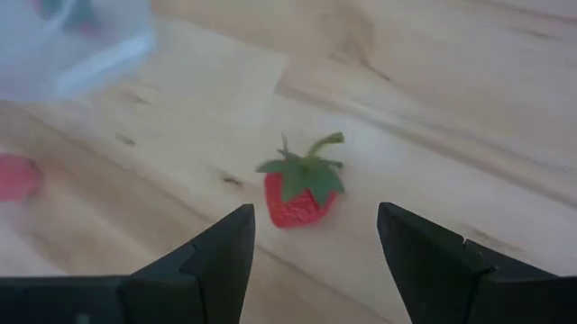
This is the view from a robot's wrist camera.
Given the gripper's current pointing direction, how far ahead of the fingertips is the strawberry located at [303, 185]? 1.3 cm
